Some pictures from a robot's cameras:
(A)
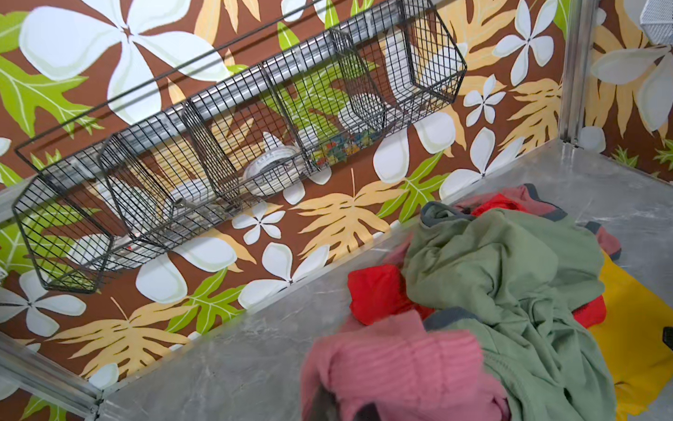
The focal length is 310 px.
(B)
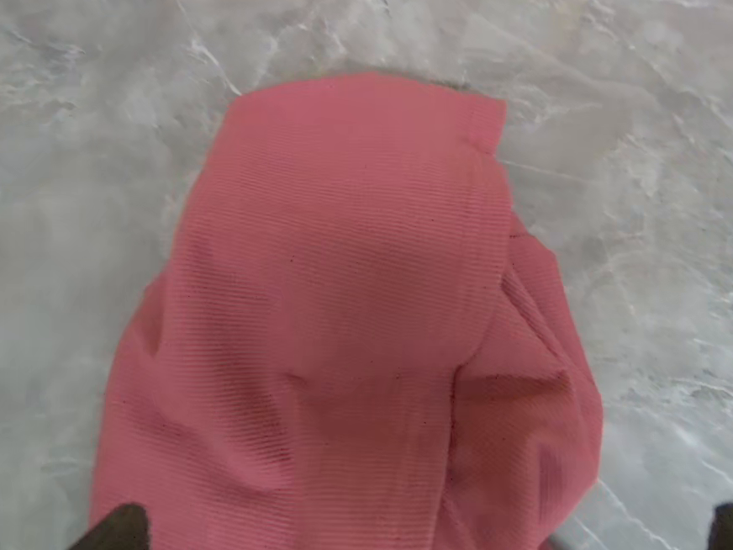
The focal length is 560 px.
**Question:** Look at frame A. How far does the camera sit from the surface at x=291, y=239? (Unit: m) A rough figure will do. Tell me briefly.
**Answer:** Maybe 0.66 m.

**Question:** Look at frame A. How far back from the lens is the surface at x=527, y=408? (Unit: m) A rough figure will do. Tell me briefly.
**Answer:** Approximately 0.27 m.

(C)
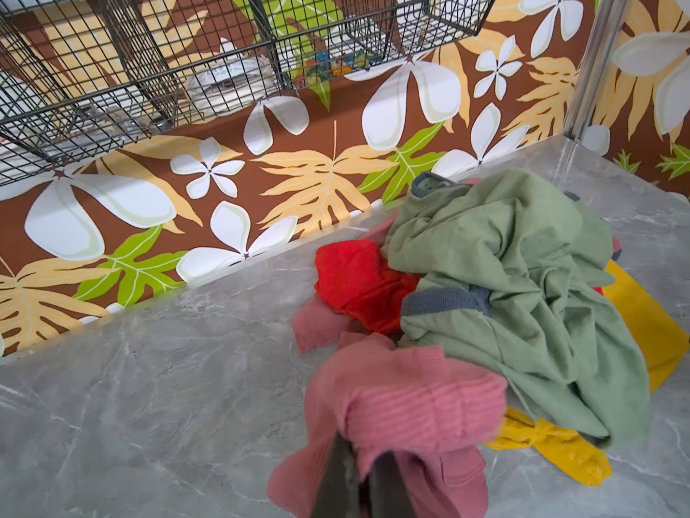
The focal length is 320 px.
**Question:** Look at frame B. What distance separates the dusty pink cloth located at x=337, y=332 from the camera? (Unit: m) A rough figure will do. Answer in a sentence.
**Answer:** I'd say 0.22 m.

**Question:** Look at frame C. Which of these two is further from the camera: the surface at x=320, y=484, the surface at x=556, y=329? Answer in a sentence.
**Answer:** The surface at x=556, y=329 is further away.

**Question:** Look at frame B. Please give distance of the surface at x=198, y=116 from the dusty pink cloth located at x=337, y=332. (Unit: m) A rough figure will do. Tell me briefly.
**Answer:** ~0.16 m

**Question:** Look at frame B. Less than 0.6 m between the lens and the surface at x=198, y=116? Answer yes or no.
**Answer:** yes

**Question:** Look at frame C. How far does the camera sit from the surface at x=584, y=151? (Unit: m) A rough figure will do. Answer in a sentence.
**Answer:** Its depth is about 0.61 m.

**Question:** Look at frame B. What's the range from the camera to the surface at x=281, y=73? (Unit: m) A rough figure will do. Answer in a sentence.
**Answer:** It's roughly 0.32 m from the lens.

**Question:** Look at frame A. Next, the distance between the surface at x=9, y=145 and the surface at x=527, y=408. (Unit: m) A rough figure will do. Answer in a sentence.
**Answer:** I get 0.67 m.

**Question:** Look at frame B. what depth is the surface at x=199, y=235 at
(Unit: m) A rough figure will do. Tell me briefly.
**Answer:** Approximately 0.21 m.

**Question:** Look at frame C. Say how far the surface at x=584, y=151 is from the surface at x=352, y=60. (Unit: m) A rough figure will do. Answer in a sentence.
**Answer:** My estimate is 0.53 m.

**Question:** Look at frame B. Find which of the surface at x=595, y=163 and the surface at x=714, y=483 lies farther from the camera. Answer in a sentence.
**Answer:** My answer is the surface at x=595, y=163.

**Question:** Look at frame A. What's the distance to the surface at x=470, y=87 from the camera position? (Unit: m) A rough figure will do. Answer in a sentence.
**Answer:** The camera is 0.61 m from the surface at x=470, y=87.

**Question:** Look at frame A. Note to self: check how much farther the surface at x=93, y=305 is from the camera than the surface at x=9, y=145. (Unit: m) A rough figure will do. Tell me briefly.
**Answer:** Just about 0.16 m.

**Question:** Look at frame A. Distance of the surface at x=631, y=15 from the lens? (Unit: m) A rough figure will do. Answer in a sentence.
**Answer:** It's roughly 0.53 m from the lens.

